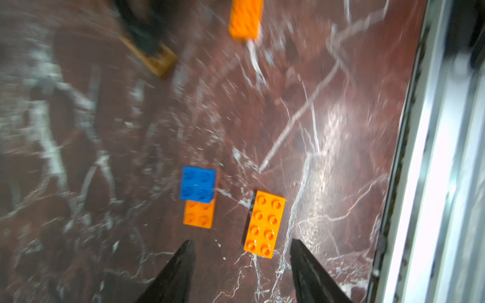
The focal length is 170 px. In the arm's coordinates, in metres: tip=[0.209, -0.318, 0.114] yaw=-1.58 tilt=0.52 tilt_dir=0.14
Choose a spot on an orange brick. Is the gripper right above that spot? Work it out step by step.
Orange brick: at (268, 208)
Spot straight below the gripper: (249, 201)
Offset right in the image ~ 0.021 m
Offset up in the image ~ -0.006 m
Image right, in the arm's axes = (cos(yaw), sin(yaw)) = (cos(-1.58), sin(-1.58)) = (-0.009, -1.000)
Image up, in the arm's axes = (-sin(yaw), cos(yaw)) = (1.000, -0.009)
Move = offset right * image right + offset up * image up = 0.021 * (-0.009, -1.000) + (-0.006) * (1.000, -0.009) = (-0.006, -0.021) m
Target = tip + move = (0.209, -0.318) + (-0.006, -0.021) = (0.203, -0.339) m
Length of the move = sqrt((-0.006)**2 + (-0.021)**2) = 0.022 m
Lined up (within 0.02 m)? 0.022 >= 0.02, so no
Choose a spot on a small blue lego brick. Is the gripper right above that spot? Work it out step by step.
Small blue lego brick: at (197, 186)
Spot straight below the gripper: (249, 201)
Offset right in the image ~ -0.051 m
Offset up in the image ~ 0.020 m
Image right, in the arm's axes = (cos(yaw), sin(yaw)) = (cos(-1.58), sin(-1.58)) = (-0.009, -1.000)
Image up, in the arm's axes = (-sin(yaw), cos(yaw)) = (1.000, -0.009)
Move = offset right * image right + offset up * image up = -0.051 * (-0.009, -1.000) + 0.020 * (1.000, -0.009) = (0.020, 0.051) m
Target = tip + move = (0.209, -0.318) + (0.020, 0.051) = (0.229, -0.267) m
Length of the move = sqrt(0.020**2 + 0.051**2) = 0.055 m
Lined up (within 0.02 m)? 0.055 >= 0.02, so no
